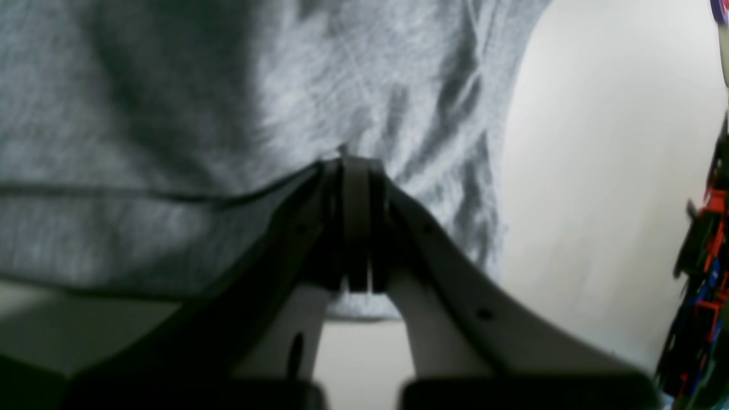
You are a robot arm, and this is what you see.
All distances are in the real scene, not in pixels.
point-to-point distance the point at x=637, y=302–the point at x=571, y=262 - 18.3 cm
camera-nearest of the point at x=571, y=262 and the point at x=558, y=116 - The point at x=558, y=116
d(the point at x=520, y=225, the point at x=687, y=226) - 37.5 cm
